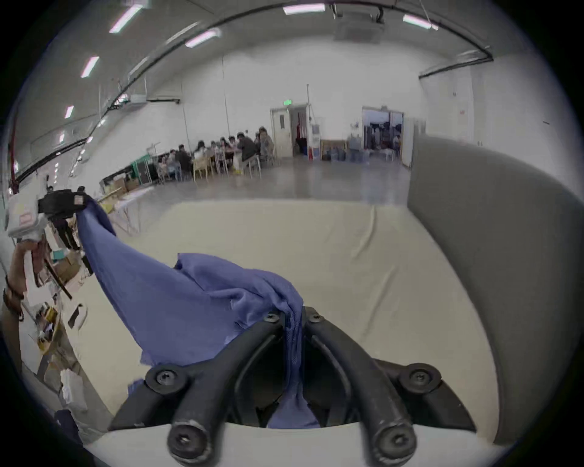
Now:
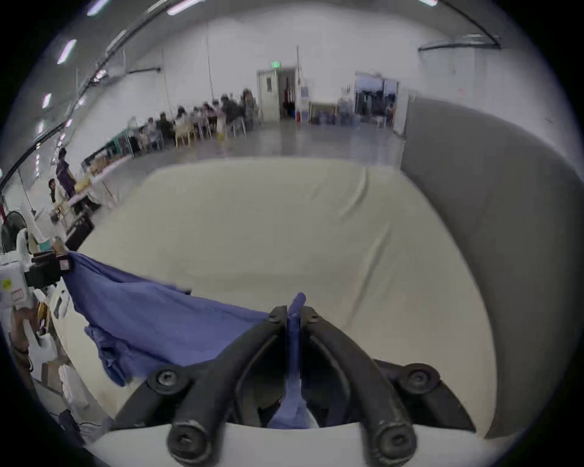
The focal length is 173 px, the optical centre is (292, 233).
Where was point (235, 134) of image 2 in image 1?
[251, 171]
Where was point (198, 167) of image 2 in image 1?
[219, 205]
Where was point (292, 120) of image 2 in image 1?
[304, 157]
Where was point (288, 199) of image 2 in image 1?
[304, 241]
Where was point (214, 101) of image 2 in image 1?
[231, 137]
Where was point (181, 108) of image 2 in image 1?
[200, 143]
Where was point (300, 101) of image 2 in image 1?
[311, 138]
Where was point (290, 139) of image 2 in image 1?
[303, 176]
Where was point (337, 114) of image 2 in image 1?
[347, 150]
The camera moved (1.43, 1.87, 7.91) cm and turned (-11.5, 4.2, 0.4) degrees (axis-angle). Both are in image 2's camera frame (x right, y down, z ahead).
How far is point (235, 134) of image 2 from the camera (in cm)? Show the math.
In image 1: (251, 171)
Lens distortion: too large to triangulate
Depth by eye ≈ 415.2 cm
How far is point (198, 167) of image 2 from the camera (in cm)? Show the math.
In image 1: (219, 205)
Lens distortion: too large to triangulate
Depth by eye ≈ 106.9 cm
